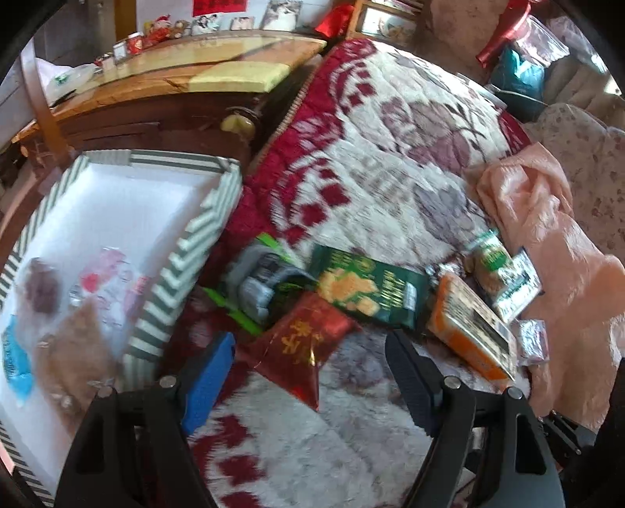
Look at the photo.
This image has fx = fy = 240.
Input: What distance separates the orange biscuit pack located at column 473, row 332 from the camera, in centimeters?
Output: 13.9 cm
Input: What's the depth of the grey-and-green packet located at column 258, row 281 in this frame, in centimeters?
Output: 13.3 cm
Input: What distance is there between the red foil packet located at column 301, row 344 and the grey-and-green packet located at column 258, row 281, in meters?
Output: 0.044 m
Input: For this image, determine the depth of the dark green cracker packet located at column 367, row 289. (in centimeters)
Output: 16.3 cm
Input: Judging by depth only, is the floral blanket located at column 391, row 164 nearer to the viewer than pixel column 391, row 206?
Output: no
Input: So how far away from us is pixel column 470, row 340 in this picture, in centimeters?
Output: 13.7 cm
